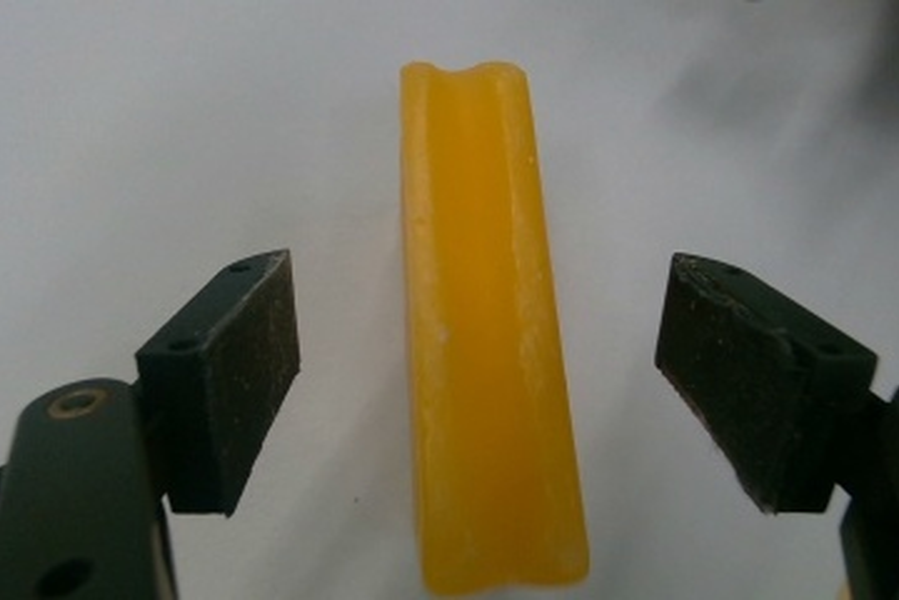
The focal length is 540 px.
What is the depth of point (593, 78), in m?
0.203
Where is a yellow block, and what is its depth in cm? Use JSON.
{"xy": [498, 481], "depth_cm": 9.5}
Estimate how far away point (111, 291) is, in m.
0.169
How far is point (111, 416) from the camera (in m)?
0.069
